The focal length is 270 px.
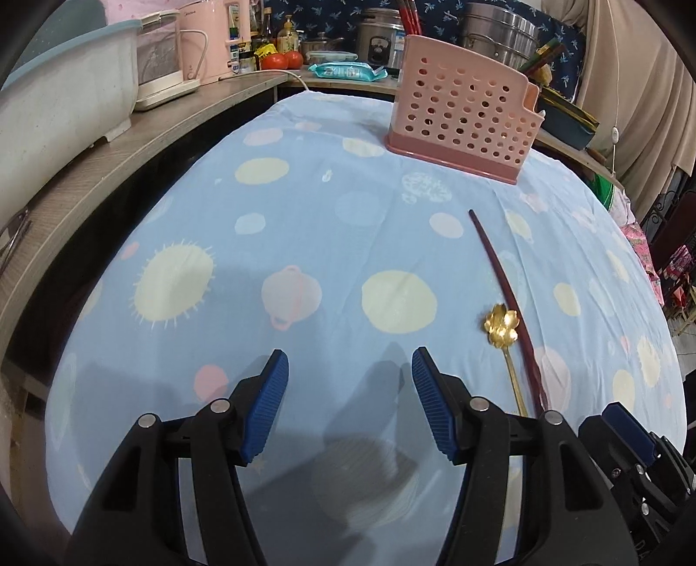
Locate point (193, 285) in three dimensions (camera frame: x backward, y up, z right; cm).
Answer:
(-14.9, -0.2, -9.8)

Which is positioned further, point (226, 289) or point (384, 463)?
point (226, 289)

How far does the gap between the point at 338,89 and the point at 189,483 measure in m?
0.726

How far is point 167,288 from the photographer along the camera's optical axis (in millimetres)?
145

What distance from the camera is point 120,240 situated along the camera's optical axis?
0.178m

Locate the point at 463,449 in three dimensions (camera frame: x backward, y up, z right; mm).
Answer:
(-61, -48, 33)

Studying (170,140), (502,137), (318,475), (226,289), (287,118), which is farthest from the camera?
(287,118)

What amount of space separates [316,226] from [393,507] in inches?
7.08

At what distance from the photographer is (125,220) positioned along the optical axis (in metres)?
0.195

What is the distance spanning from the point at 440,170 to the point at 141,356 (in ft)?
1.036

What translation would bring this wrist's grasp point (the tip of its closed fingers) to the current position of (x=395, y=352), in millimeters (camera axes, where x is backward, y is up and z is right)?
(-6, -2, 25)

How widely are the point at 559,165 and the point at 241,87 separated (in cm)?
69.1

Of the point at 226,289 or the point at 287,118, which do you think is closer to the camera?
the point at 226,289

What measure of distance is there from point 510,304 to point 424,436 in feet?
0.361

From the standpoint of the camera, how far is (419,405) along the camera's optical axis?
0.393ft

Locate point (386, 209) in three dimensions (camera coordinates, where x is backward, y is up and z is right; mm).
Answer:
(-211, 59, 31)

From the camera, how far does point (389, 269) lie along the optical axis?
172 mm

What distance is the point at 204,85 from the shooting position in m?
0.425

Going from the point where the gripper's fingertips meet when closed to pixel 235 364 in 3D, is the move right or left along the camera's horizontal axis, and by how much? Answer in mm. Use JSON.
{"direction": "left", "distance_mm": 57}

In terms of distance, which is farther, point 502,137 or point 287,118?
point 287,118

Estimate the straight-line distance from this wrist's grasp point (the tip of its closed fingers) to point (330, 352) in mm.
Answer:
9

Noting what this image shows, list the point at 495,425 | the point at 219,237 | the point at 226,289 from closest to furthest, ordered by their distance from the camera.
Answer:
the point at 495,425
the point at 226,289
the point at 219,237

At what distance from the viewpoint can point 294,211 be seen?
0.648 ft

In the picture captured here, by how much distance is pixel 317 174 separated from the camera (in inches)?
9.12

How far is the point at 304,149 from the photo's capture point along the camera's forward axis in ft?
0.854

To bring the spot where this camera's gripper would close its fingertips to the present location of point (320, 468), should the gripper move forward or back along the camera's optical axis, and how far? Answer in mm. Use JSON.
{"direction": "back", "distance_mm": 33}

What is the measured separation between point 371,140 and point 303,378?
28.4cm
